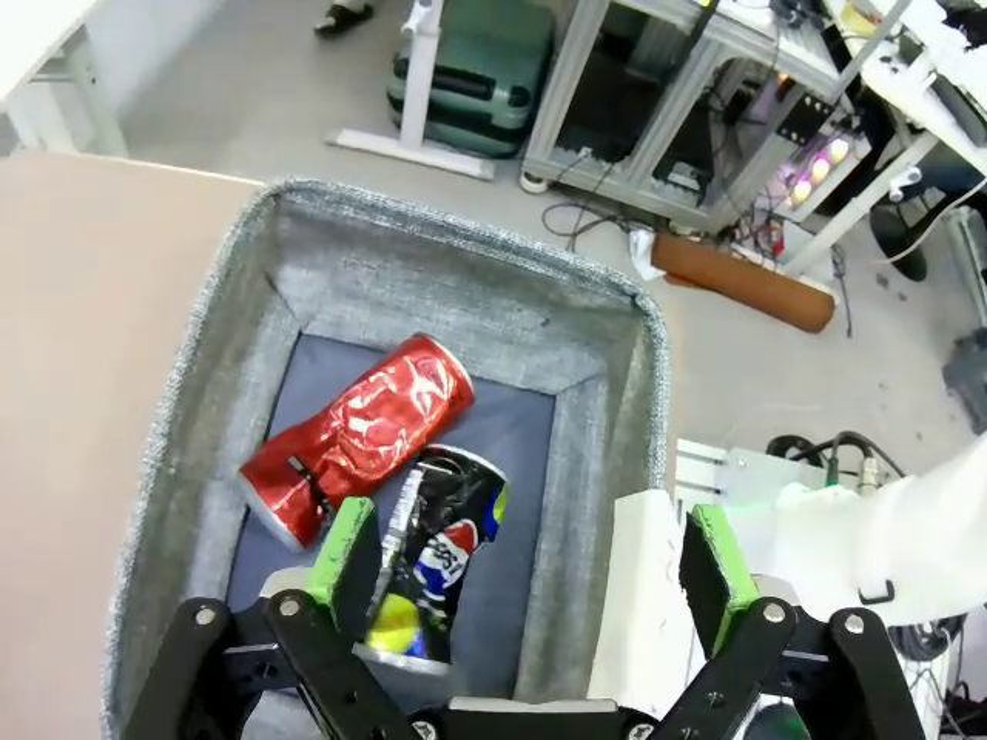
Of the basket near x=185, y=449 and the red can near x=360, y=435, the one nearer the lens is the basket.
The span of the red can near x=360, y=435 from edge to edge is 4.7 cm.
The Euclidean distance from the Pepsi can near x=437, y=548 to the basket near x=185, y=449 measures 12.7 cm.
